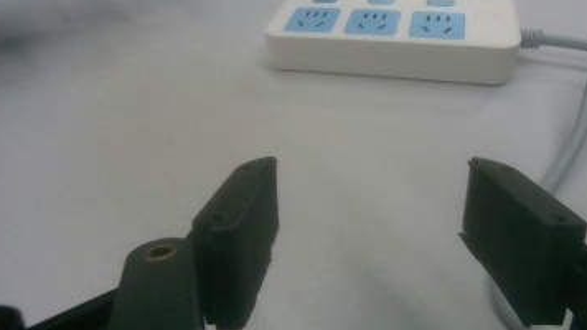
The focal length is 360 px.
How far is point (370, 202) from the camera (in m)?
0.181
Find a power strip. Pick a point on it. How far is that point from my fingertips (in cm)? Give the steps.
Where the fingertips would meet: at (369, 179), depth: about 11.2 cm
Power strip: at (429, 37), depth: about 22.3 cm
Forward = object depth - fingertip depth = 22.3 - 11.2 = 11.1 cm
Right of the fingertips: about 4.7 cm
Down from the fingertips: about -8.2 cm
Total distance = sqrt(forward^2 + right^2 + down^2) = sqrt(11.1^2 + 4.7^2 + (-8.2)^2) = 14.6 cm
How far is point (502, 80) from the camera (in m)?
0.228
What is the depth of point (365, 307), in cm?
14.7
